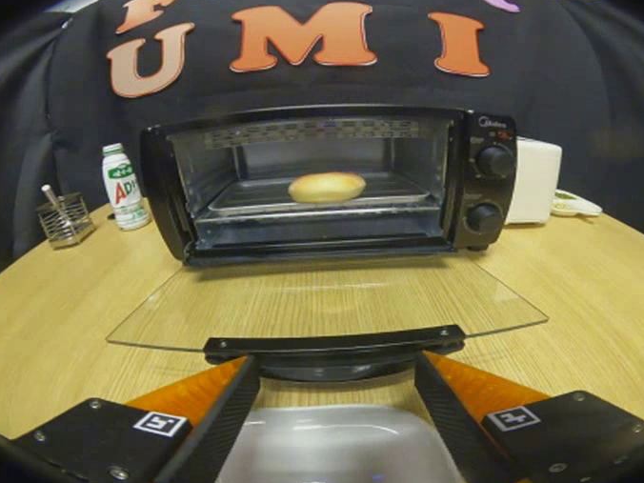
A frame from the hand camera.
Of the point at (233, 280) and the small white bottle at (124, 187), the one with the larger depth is the small white bottle at (124, 187).
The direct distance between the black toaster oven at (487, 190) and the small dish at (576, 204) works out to thirty-two centimetres.
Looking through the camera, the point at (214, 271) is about thirty-two centimetres away.
